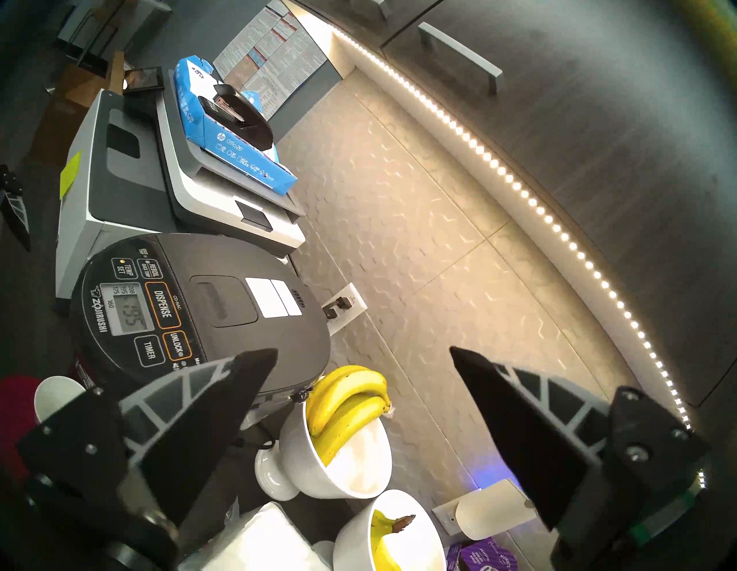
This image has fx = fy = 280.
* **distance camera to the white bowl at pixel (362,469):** 19 inches
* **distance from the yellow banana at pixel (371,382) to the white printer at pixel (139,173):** 22 inches
